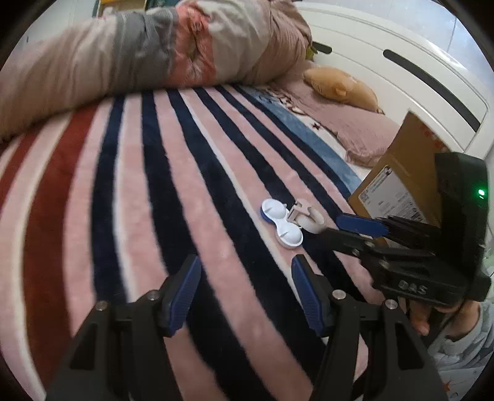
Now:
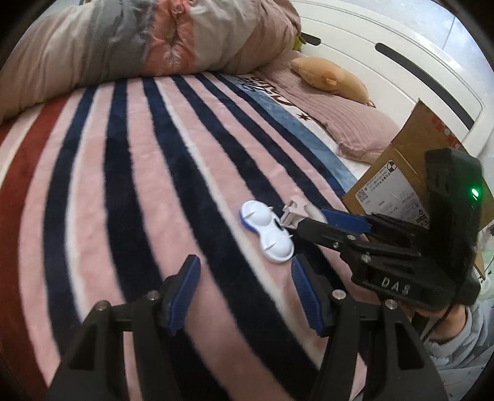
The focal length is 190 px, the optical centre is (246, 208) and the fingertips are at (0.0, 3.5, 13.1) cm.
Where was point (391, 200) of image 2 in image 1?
[388, 200]
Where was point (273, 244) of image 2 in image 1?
[286, 233]
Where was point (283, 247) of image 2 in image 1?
[294, 235]
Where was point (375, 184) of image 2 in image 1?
[374, 187]
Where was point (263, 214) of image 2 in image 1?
[279, 209]
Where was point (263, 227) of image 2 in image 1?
[279, 219]
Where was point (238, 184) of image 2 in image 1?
[258, 186]
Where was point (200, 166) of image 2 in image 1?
[227, 171]
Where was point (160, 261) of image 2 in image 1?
[198, 243]
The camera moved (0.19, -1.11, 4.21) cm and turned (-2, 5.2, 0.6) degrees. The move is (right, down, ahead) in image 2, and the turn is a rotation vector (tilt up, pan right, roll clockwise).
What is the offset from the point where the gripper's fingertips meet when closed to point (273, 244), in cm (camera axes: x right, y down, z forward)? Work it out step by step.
In image 1: (286, 233)
Lens distortion: small
With the camera's turn undone = (286, 233) rotated by (2, -5.2, -0.6) degrees = (268, 226)
Parallax in y = 226 - 244 = -18 px
Pixels from centre = 226 - 208 = 18 px
Depth = (focal length × move down - pixels from centre × move ahead) / parallax = (190 × (-1.11) - 18 × 4.21) / (-18) = (-210.9 - 75.78) / (-18) = -286.68 / (-18) = 15.9 cm
Right of the camera = (x - centre x) × depth / focal length = (273 - 246) × 15.9 / 190 = 2.3 cm
Down from the camera = (y - centre y) × depth / focal length = (244 - 208) × 15.9 / 190 = 3.0 cm
From the fingertips = (right, down, depth) - fingertips = (2.3, 3.0, 15.9) - (0.0, 3.5, 13.1) = (2.3, -0.5, 2.8) cm
Between the fingers? no
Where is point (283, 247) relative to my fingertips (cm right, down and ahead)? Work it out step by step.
In image 1: (294, 235)
Lens distortion: small
With the camera's turn undone = (294, 235) rotated by (2, -5.2, -0.6) degrees = (276, 227)
Parallax in y = 227 - 247 = -20 px
Pixels from centre = 227 - 208 = 19 px
Depth = (focal length × move down - pixels from centre × move ahead) / parallax = (190 × (-1.11) - 19 × 4.21) / (-20) = (-210.9 - 79.99) / (-20) = -290.89 / (-20) = 14.5 cm
Right of the camera = (x - centre x) × depth / focal length = (283 - 246) × 14.5 / 190 = 2.8 cm
Down from the camera = (y - centre y) × depth / focal length = (247 - 208) × 14.5 / 190 = 3.0 cm
From the fingertips = (right, down, depth) - fingertips = (2.8, 3.0, 14.5) - (0.0, 3.5, 13.1) = (2.8, -0.5, 1.4) cm
Between the fingers? no
